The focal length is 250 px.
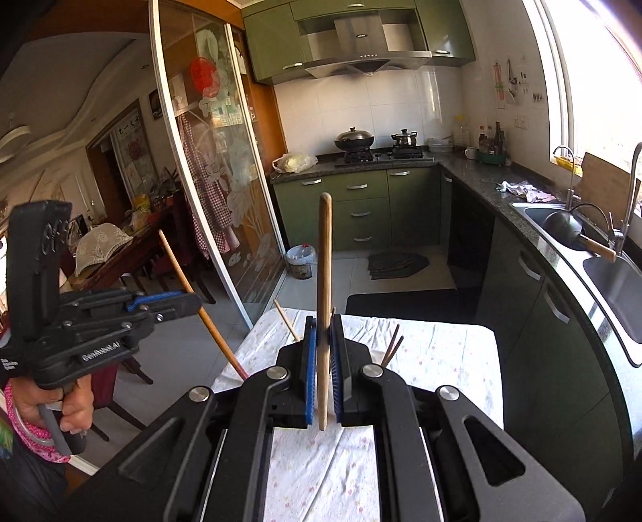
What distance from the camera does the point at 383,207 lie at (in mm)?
1786

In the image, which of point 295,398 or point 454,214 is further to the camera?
point 454,214

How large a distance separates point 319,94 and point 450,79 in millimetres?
1213

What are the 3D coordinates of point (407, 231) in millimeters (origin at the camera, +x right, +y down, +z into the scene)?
(708, -265, 1869)

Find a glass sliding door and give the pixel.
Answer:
[208, 181]

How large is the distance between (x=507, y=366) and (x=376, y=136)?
2.005 metres

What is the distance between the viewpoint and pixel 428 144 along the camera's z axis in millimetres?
1844

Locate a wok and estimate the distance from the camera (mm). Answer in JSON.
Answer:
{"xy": [354, 140], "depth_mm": 1677}

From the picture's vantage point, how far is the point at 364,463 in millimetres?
295

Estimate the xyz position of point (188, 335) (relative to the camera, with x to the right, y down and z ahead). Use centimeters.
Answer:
(-100.2, 54.0, 166.3)

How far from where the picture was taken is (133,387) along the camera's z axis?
125.3cm

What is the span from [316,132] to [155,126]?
2.000 metres

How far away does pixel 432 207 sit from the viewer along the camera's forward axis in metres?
1.702

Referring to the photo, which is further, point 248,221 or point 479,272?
point 248,221

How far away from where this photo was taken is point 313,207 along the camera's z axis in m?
1.886

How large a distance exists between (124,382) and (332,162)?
95.51 inches

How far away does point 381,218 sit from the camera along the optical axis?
1.841 metres

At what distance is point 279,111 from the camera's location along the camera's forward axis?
1954 mm

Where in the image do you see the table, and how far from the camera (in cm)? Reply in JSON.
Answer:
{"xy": [441, 353], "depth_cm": 44.1}

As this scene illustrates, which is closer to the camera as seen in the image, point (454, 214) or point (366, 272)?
point (454, 214)
